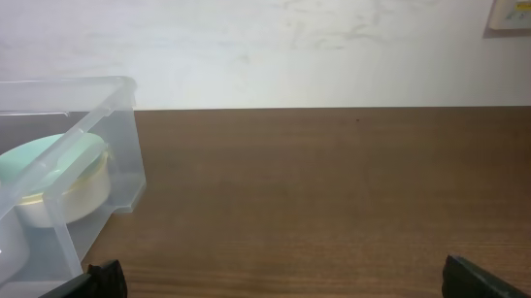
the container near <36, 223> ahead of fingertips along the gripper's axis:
0.123 m
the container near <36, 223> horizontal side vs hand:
Left
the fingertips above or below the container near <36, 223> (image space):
Below
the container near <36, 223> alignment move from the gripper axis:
0.183 m left, then 0.071 m down
